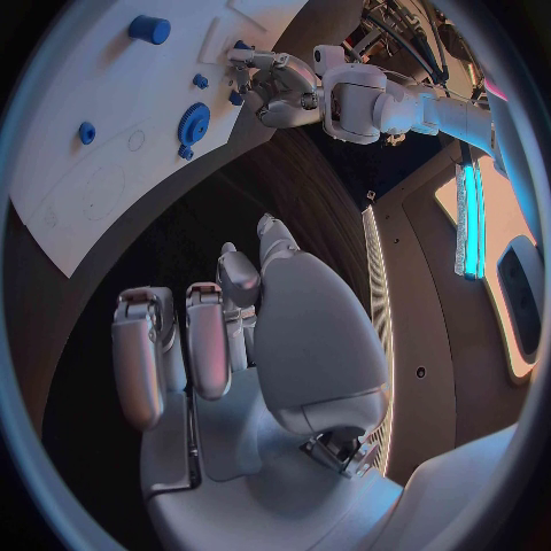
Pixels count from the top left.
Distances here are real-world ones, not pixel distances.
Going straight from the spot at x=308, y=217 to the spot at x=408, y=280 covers 1.1 meters.
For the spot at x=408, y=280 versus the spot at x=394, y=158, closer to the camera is the spot at x=408, y=280.
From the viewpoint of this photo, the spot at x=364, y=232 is 2.3 meters away.
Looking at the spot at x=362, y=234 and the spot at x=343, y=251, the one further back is the spot at x=362, y=234.
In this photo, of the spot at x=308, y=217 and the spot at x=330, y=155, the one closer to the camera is the spot at x=308, y=217.
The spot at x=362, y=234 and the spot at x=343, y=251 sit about 1.1 meters from each other.
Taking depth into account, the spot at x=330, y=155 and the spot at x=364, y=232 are 1.3 meters apart.
